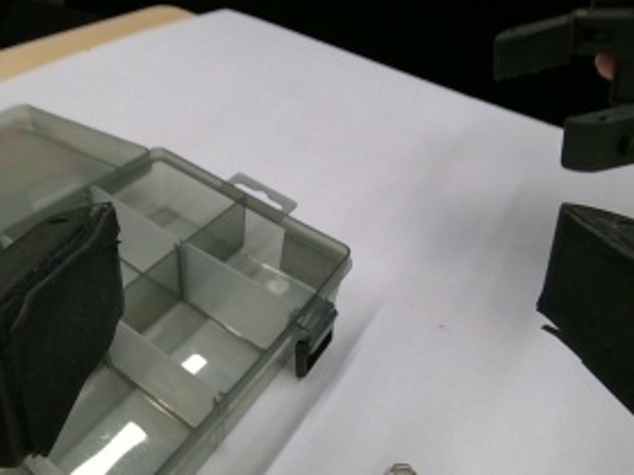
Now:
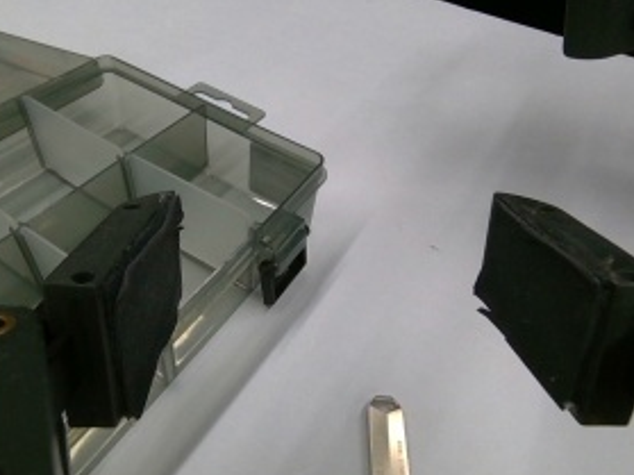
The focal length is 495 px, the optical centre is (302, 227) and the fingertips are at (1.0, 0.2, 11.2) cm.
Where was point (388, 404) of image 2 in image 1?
[405, 471]
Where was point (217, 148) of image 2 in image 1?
[252, 233]
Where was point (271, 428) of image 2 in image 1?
out of view
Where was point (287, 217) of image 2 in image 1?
[321, 302]
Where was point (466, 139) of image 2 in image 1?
[468, 224]
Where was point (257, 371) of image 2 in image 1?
[291, 438]
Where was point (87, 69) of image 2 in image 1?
[142, 159]
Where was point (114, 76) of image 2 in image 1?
[163, 164]
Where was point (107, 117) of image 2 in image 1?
[153, 196]
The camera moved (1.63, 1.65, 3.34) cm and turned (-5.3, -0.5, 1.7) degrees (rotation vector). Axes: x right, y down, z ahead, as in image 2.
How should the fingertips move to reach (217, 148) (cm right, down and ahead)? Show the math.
Same point in image 1: (252, 233)
Lens distortion: small
Without the rotation = (252, 233) rotated by (5.3, 0.5, -1.7) degrees = (256, 189)
Shift in y = 189 - 148 = 41 px
Pixels from centre = 189 - 227 = -38 px
Depth = (focal length * move down - pixels from centre * move ahead) / shift = (495 * 1.65 - (-38) * 3.34) / 41 = (816.75 - (-126.92)) / 41 = 943.67 / 41 = 23.0 cm
Right of the camera = (x - centre x) * depth / focal length = (217 - 302) * 23.0 / 495 = -3.9 cm
Down from the camera = (y - centre y) * depth / focal length = (148 - 227) * 23.0 / 495 = -3.7 cm
From the fingertips = (right, down, depth) - fingertips = (-3.9, -3.7, 23.0) - (1.0, 0.2, 11.2) = (-4.9, -3.9, 11.8) cm
Would the fingertips close on that exact spot? no
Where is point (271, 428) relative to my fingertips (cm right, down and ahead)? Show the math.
Same point in image 1: out of view, so can't triangulate
Depth by eye: about 16.9 cm
Right of the camera = (x - centre x) * depth / focal length = (271 - 302) * 16.9 / 495 = -1.1 cm
Down from the camera = (y - centre y) * depth / focal length = (428 - 227) * 16.9 / 495 = 6.9 cm
From the fingertips = (right, down, depth) - fingertips = (-1.1, 6.9, 16.9) - (1.0, 0.2, 11.2) = (-2.1, 6.7, 5.7) cm
Would the fingertips close on that exact spot? no
